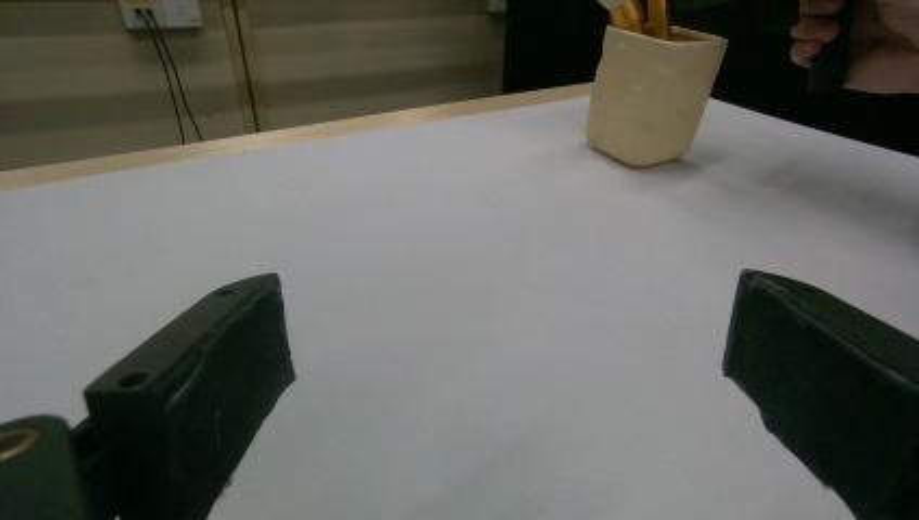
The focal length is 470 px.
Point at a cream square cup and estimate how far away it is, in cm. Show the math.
Position in the image: (655, 72)
Opposite edges: (636, 165), (665, 42)
Size in pixels = √((665 - 636)² + (165 - 42)²) = 126 px
Physical size ≈ 10.0 cm
Depth = focal length · physical size / size in pixels = 470 · 10.0 / 126 = 37.3 cm
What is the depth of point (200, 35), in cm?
122.8
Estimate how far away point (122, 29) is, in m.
1.116
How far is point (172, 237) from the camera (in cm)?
29.1
